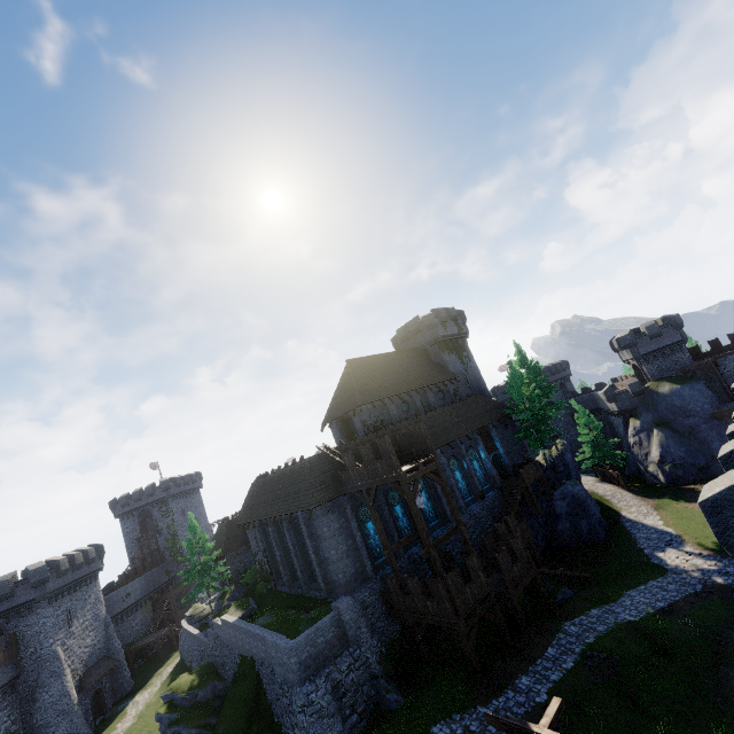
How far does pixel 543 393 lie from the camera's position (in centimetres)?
4159

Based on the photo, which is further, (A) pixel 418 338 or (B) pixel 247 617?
(A) pixel 418 338

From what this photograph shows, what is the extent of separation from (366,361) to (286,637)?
25192 mm

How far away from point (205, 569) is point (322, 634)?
66.1ft

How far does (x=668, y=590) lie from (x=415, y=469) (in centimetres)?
1954

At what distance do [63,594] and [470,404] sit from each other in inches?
1905

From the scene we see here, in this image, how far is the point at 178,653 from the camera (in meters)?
48.2

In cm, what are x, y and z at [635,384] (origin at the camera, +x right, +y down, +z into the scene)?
(3410, 225, 4653)

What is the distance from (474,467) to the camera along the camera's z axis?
35312mm

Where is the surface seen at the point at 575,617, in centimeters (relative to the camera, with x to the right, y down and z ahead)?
(1303, 1568, 2297)

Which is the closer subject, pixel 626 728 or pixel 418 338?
pixel 626 728

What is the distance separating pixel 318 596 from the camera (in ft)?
83.6

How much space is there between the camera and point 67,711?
114 feet

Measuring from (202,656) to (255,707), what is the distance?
51.1ft

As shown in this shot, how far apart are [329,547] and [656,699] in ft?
58.0

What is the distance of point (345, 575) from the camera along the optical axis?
24.0 metres

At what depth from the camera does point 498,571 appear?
2562 cm

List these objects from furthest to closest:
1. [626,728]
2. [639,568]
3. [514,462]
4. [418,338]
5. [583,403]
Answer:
[583,403]
[418,338]
[514,462]
[639,568]
[626,728]

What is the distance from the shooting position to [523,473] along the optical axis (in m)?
33.8

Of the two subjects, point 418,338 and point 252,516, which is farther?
point 418,338

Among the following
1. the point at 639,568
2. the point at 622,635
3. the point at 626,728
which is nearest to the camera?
the point at 626,728

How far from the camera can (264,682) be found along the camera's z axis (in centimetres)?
2316

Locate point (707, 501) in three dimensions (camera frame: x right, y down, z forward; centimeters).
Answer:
(947, 375, 1022)
